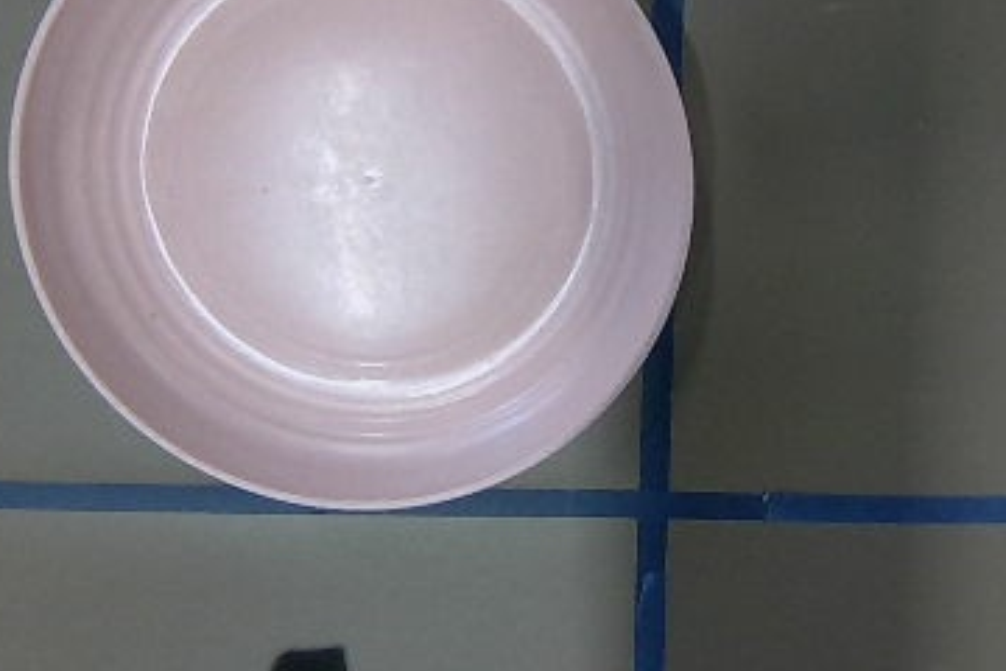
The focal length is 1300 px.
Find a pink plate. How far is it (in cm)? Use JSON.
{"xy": [353, 152], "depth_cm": 40.8}
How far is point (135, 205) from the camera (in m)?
0.41
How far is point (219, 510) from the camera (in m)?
0.44
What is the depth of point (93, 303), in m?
0.41
